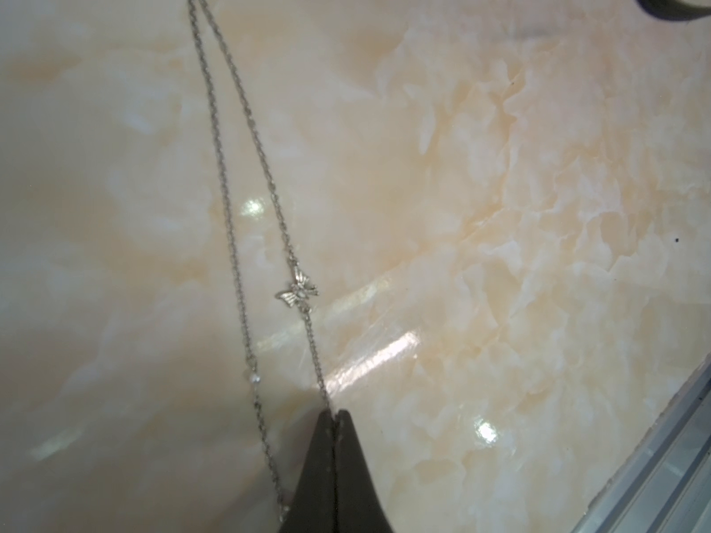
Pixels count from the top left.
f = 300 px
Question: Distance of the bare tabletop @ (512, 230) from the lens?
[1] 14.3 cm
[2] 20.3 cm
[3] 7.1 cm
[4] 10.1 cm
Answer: [1] 14.3 cm

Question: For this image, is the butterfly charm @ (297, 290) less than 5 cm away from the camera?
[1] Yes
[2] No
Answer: [2] No

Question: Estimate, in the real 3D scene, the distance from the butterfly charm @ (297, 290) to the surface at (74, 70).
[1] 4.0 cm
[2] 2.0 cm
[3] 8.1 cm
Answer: [3] 8.1 cm

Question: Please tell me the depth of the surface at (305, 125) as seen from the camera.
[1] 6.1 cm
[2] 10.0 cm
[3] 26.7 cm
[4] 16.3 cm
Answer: [2] 10.0 cm

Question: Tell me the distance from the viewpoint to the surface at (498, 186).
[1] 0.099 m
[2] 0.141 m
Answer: [2] 0.141 m

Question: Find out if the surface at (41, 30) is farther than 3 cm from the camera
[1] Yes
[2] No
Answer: [1] Yes

